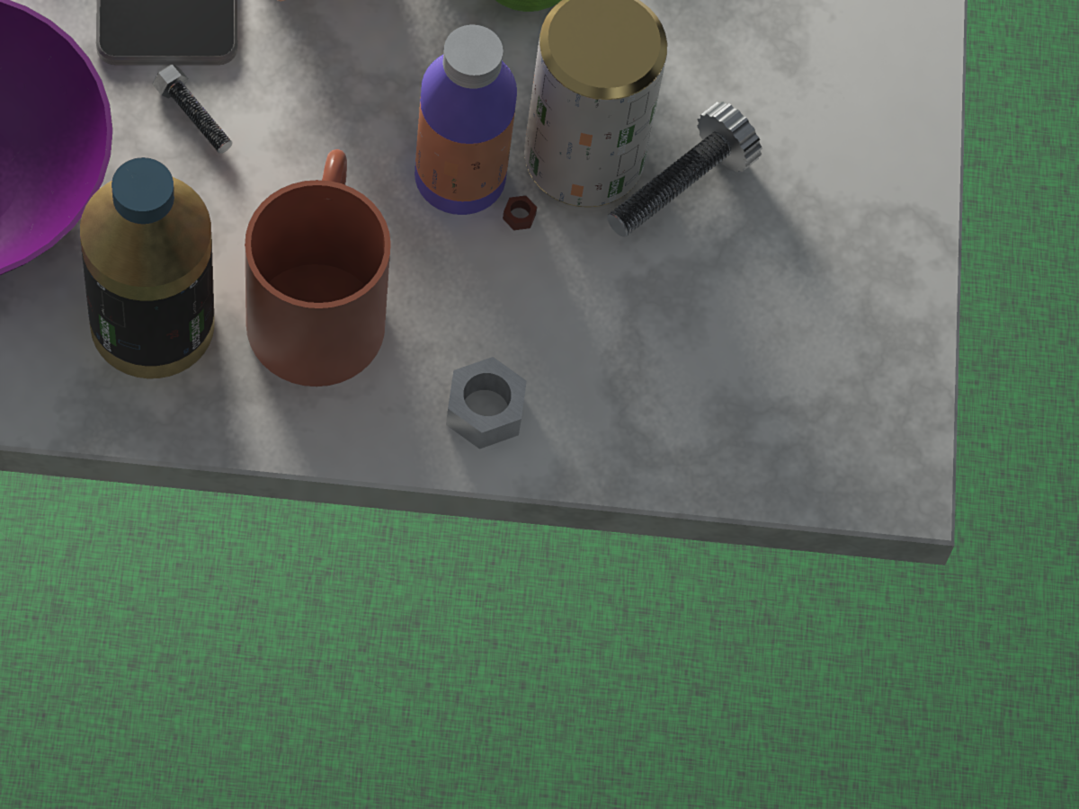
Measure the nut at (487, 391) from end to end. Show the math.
Physical span ~ 4.9 cm
Opposite edges: (479, 448), (492, 357)
Span in pixels = sqrt((492 - 479)**2 + (448 - 357)**2) = 92 px
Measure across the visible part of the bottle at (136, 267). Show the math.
Physical span ~ 6.4 cm
Opposite edges: (84, 270), (212, 265)
Span in pixels = sqrt((212 - 84)**2 + (270 - 265)**2) = 128 px
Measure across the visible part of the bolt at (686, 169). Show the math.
Physical span ~ 9.5 cm
Opposite edges: (612, 228), (748, 121)
Span in pixels = sqrt((748 - 612)**2 + (228 - 121)**2) = 173 px
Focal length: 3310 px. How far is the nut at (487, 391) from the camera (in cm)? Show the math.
Depth = focal length * physical span / span in pixels = 3310 * 4.9 / 92 = 176.3 cm
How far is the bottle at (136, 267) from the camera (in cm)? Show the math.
Depth = focal length * physical span / span in pixels = 3310 * 6.4 / 128 = 165.5 cm
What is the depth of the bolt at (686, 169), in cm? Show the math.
Depth = focal length * physical span / span in pixels = 3310 * 9.5 / 173 = 181.8 cm
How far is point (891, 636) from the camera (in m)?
2.628
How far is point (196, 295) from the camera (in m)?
1.671
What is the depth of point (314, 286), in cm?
175.6
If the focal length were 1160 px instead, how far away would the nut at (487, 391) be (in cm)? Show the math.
Depth = focal length * physical span / span in pixels = 1160 * 4.9 / 92 = 61.8 cm
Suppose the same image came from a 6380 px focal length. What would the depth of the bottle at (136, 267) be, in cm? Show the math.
Depth = focal length * physical span / span in pixels = 6380 * 6.4 / 128 = 319.0 cm
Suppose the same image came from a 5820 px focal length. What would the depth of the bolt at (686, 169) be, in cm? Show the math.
Depth = focal length * physical span / span in pixels = 5820 * 9.5 / 173 = 319.6 cm
